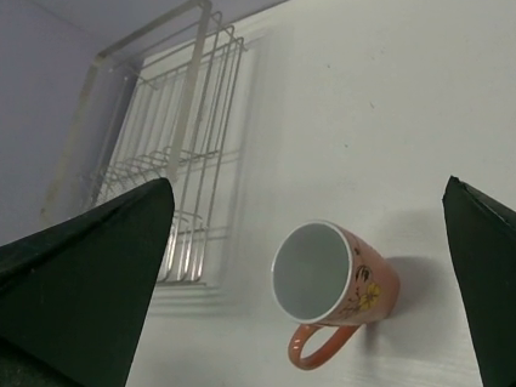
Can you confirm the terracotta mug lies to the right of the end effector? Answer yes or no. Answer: Yes
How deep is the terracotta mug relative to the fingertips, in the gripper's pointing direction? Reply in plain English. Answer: The terracotta mug: 9.8 cm.
